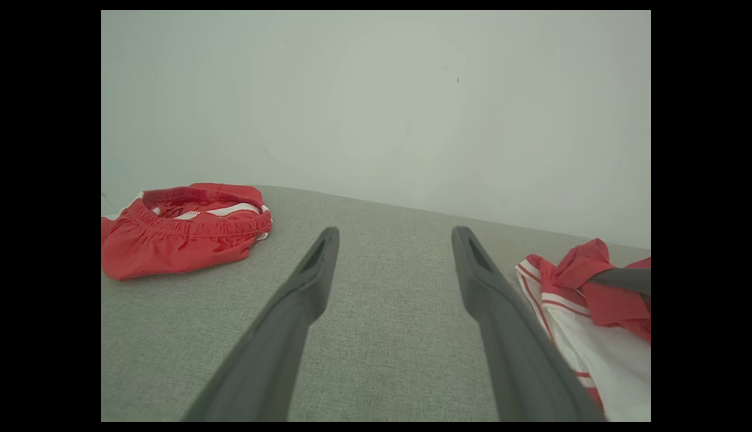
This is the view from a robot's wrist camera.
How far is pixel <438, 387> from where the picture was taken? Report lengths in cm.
Pixel <438, 387> sits about 21.0 cm away.
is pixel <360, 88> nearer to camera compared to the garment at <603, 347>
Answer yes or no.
No
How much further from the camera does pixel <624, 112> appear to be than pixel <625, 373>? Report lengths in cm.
The gap is 35.5 cm.
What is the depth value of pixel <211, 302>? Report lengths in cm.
It's roughly 26.3 cm from the lens.
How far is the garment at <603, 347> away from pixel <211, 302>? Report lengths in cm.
Approximately 37.1 cm.
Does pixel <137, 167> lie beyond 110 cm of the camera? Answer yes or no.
No
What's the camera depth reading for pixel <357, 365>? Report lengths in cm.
Pixel <357, 365> sits about 22.1 cm away.
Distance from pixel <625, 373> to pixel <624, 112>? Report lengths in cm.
It comes to 60.7 cm.
